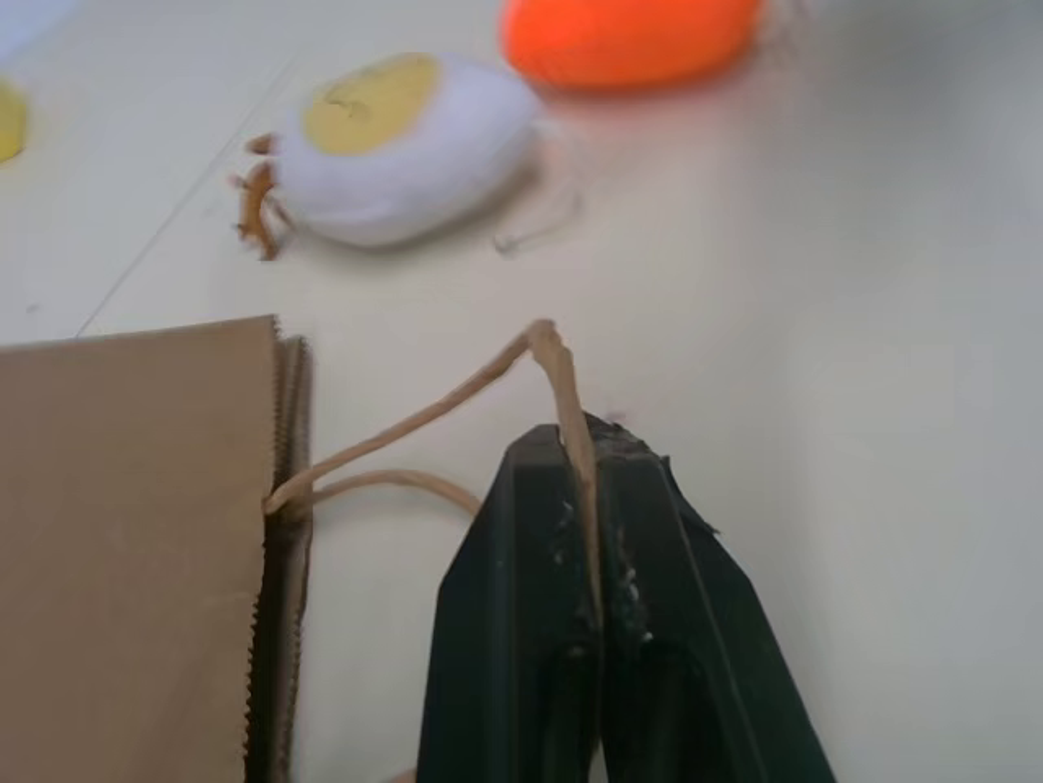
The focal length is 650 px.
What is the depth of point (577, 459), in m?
0.077
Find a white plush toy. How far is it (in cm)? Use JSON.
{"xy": [400, 147], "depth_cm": 19.4}
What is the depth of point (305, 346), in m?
0.195
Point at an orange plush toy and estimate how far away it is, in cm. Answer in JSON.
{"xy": [595, 44], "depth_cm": 21.8}
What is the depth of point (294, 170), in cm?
20.3
